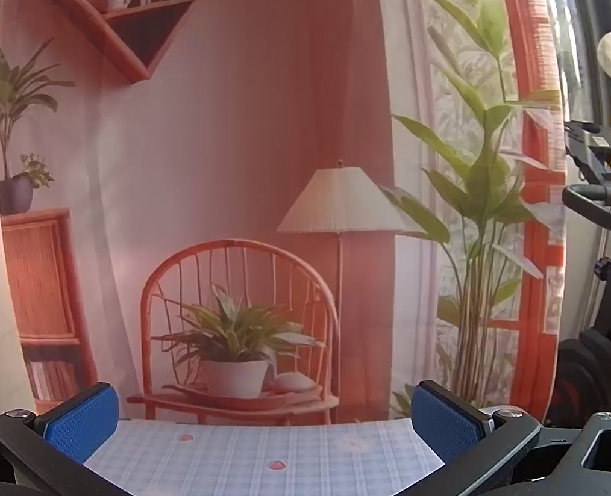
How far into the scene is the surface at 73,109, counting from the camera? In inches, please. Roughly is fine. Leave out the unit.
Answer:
33
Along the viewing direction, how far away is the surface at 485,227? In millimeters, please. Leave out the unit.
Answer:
875
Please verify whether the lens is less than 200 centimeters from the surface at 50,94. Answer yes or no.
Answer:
yes
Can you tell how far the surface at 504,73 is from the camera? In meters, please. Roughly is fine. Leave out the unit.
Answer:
0.83
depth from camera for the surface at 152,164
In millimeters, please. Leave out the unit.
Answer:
845
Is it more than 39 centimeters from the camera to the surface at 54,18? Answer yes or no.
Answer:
yes
